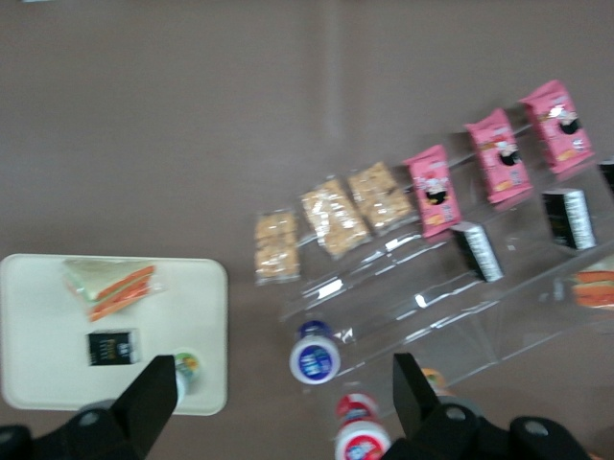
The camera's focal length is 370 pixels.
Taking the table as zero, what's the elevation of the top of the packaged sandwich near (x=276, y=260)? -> 57 millimetres
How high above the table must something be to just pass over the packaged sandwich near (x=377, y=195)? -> 57 millimetres
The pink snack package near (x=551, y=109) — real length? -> 122 millimetres
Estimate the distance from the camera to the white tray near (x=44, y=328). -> 623 millimetres
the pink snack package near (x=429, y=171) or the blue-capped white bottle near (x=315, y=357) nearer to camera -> The blue-capped white bottle
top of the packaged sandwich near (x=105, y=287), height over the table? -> 105 millimetres
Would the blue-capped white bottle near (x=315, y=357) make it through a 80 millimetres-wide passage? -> Yep
